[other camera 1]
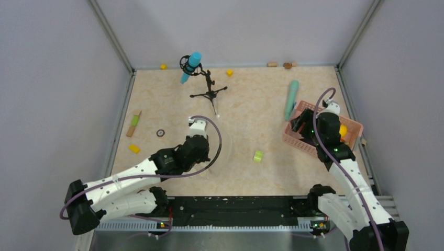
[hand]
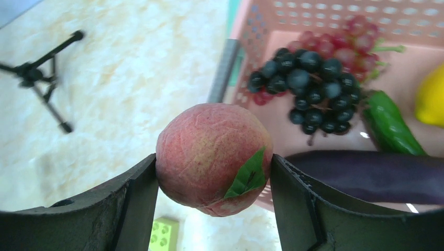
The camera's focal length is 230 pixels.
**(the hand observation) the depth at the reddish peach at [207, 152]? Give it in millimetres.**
116 millimeters

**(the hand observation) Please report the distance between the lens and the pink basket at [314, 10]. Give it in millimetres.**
237 millimeters

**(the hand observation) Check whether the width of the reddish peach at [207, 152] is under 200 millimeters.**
yes

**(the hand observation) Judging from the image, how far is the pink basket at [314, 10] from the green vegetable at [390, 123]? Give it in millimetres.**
137 millimeters

